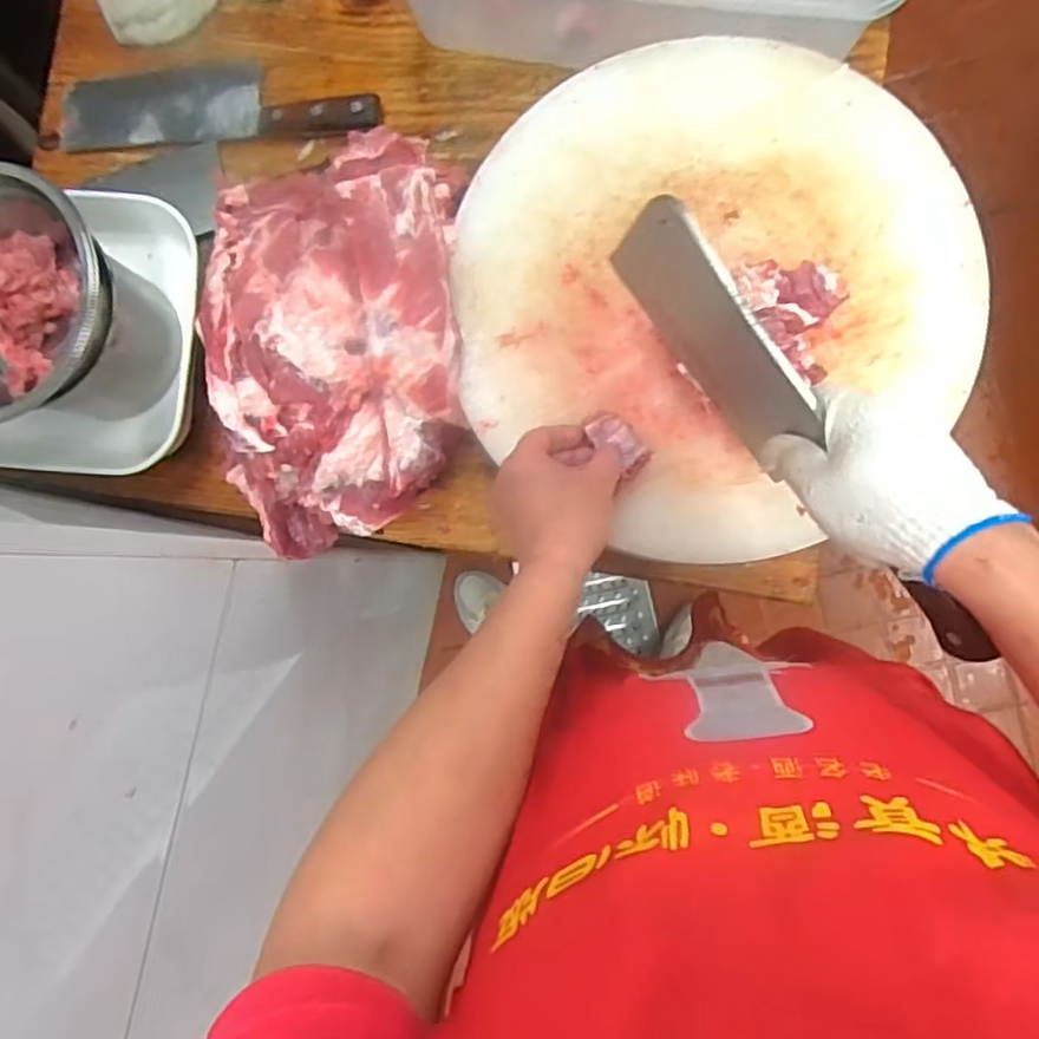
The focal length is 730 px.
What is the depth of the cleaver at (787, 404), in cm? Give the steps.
Opposite edges: (644, 208), (964, 661)
Real size ≈ 35.5 cm
Size in the image = √((964 − 644)² + (661 − 208)²) = 555 px
Depth = focal length × real size / size in the image = 730 × 35.5 / 555 = 46.7 cm
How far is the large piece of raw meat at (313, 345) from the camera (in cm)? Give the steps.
Opposite edges: (357, 133), (357, 534)
Real size ≈ 32.8 cm
Size in the image = 534 − 133 = 401 px
Depth = focal length × real size / size in the image = 730 × 32.8 / 401 = 59.7 cm
